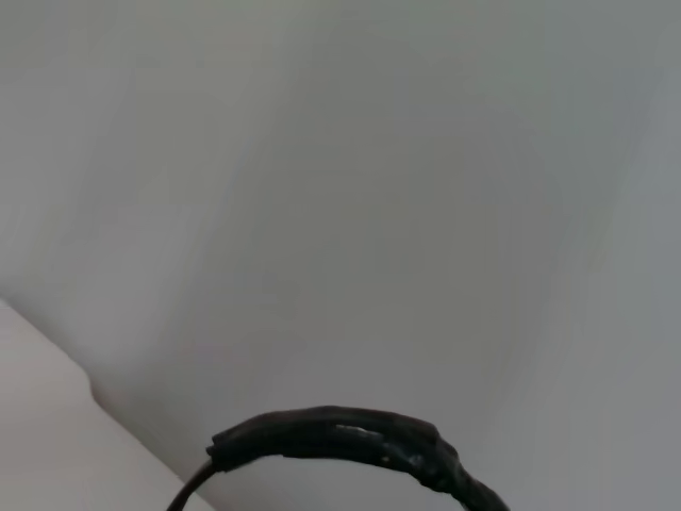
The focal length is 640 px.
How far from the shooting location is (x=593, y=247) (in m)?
0.379

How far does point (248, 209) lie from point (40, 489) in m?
0.231

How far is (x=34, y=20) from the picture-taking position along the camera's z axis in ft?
1.977

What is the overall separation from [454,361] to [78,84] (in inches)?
16.19

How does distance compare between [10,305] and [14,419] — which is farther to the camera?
[10,305]

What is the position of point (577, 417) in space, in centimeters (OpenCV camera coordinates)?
(13.4, 9.4, 38.1)

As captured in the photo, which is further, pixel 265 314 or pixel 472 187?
pixel 265 314

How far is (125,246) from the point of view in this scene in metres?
0.549

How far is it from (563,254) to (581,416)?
9.5 cm

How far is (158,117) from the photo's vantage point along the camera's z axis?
0.535m

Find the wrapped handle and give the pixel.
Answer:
(341, 437)

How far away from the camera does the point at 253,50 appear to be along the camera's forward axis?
0.494m

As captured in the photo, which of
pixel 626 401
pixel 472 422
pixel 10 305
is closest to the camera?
pixel 626 401

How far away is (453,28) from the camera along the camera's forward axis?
42.4cm

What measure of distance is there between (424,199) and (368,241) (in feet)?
0.159

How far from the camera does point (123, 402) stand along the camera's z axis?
54.2 cm

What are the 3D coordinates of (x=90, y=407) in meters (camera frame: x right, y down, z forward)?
(-0.200, 0.117, 0.507)

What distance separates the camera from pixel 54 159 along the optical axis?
0.589 m
